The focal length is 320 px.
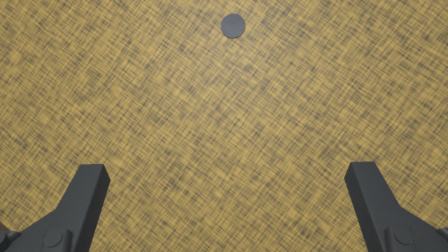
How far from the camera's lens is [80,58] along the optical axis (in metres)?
0.35

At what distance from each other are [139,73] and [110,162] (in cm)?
10.2

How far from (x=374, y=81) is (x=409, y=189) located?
112mm

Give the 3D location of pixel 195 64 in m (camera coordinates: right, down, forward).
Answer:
(-0.030, -0.066, 0.341)

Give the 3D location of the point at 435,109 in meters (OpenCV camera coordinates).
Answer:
(0.208, -0.017, 0.316)

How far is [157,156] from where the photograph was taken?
1.120 feet

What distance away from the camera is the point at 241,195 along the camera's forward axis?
0.33 m

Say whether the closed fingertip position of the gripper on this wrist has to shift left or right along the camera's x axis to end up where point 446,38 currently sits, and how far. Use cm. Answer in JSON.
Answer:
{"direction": "right", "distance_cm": 21.8}

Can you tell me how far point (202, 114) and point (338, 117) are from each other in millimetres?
140

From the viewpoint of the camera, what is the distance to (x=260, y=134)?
1.087 feet

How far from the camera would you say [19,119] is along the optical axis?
35.8 centimetres

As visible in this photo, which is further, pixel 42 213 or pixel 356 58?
pixel 42 213

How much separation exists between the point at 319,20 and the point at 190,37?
0.442 feet

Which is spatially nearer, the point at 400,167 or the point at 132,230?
the point at 400,167

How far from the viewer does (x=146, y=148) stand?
343mm

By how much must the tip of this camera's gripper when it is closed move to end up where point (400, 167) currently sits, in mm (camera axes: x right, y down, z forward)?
(173, 26, 208)

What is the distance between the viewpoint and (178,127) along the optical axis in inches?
13.40

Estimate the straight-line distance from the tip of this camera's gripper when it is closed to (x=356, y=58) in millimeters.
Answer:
267

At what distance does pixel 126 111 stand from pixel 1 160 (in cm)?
15.4

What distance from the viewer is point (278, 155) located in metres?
0.33

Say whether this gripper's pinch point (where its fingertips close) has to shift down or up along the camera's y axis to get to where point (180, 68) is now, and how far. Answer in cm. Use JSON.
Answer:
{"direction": "up", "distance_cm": 7.6}

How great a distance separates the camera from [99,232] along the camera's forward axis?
0.34 m

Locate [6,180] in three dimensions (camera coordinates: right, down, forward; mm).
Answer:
(-243, 60, 357)

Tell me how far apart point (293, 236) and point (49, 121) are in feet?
0.95
